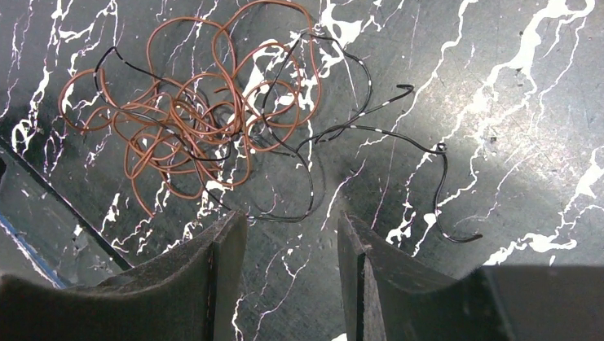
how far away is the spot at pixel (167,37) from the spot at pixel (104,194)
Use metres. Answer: 0.141
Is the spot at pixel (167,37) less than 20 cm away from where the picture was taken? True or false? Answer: false
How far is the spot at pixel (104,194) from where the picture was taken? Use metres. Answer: 0.301
